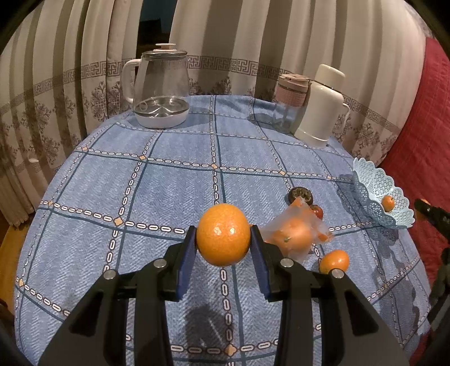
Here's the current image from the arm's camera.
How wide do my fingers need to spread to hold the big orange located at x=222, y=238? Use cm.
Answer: ~3 cm.
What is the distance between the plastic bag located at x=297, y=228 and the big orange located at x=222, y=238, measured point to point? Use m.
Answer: ~0.10 m.
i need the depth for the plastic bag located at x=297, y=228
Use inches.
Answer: ~7 in.
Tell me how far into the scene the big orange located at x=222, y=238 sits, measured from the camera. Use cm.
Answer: ~10 cm.
